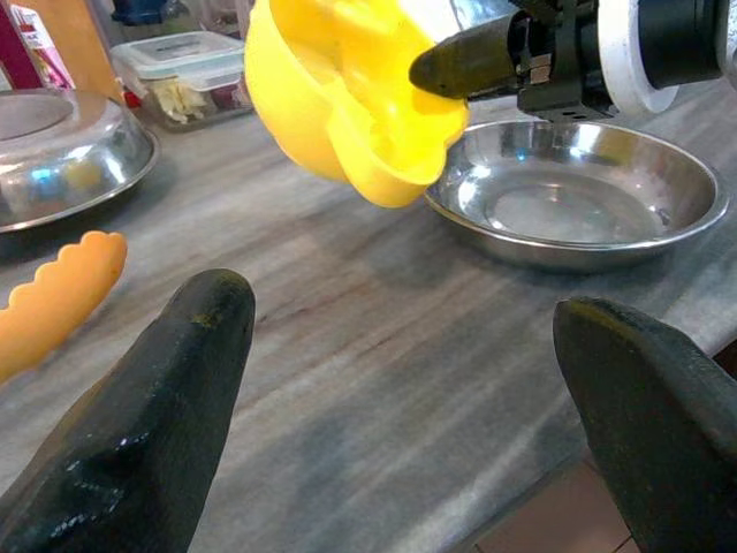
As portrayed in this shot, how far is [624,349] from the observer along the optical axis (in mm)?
77

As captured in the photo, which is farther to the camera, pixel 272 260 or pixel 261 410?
pixel 272 260

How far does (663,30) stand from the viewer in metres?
0.149

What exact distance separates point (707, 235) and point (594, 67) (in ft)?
0.499

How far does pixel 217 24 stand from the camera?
526 mm

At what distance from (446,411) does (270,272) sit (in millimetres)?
125

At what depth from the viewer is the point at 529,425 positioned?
0.169 meters

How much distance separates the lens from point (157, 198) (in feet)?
1.089

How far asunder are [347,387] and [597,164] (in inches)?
8.91

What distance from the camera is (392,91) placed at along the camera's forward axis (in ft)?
0.802

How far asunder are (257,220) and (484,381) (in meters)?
0.181

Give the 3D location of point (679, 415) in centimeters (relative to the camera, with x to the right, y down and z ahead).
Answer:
(4.1, 1.9, 6.3)

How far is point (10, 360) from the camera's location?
18.6 cm

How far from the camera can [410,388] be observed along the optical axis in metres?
0.185

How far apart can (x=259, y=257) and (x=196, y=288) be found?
182mm

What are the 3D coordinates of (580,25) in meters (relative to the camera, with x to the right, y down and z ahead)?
(0.071, -0.087, 0.162)

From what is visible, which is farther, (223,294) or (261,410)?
(261,410)

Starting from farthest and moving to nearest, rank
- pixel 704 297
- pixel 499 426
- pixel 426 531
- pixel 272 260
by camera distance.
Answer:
pixel 272 260, pixel 704 297, pixel 499 426, pixel 426 531

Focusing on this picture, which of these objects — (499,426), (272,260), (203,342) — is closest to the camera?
(203,342)

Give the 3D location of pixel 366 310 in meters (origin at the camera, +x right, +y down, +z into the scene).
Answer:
(-0.005, 0.017, 0.224)

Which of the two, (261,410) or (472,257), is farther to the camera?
(472,257)

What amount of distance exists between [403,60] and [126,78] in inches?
13.11

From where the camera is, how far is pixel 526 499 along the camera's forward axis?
153 millimetres
